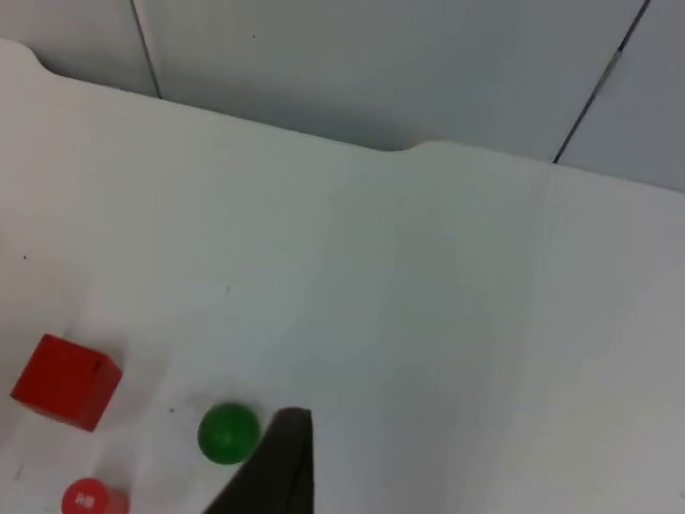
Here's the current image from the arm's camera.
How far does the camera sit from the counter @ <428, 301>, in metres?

0.561 metres.

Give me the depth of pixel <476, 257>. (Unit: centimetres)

58.5 centimetres.

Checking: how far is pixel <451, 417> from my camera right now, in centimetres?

51.6 centimetres.

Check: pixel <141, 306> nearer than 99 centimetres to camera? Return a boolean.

True

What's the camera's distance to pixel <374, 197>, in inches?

23.9 inches.

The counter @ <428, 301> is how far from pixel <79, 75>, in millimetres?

442 millimetres.

